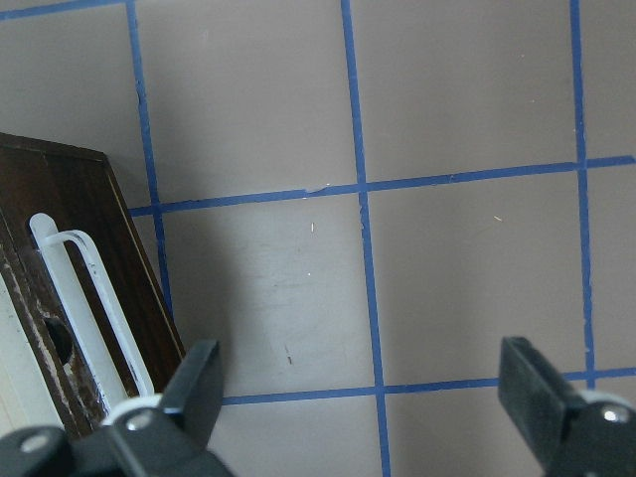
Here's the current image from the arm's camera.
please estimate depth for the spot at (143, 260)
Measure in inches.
roughly 20.5 inches
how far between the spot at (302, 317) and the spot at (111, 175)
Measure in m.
roughly 0.268 meters
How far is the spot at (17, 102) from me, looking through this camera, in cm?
roughly 52.7 centimeters
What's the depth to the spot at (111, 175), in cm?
roughly 52.0 centimeters
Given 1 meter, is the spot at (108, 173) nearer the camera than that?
yes
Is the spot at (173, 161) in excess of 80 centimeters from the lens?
no
